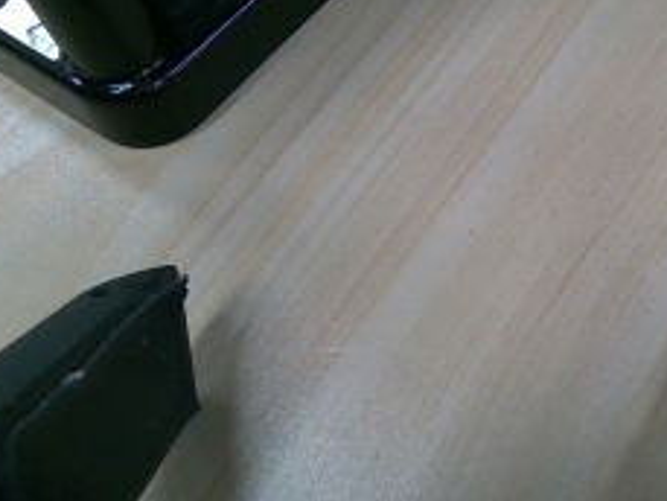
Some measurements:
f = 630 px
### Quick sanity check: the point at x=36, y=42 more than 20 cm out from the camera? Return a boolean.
false

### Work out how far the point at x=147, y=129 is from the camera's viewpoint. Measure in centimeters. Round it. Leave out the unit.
12

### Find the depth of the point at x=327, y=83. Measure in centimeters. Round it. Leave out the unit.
13

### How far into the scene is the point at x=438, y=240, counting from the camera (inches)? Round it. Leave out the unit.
4

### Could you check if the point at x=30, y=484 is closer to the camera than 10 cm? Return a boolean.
true

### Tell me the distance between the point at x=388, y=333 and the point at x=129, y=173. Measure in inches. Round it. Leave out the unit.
2

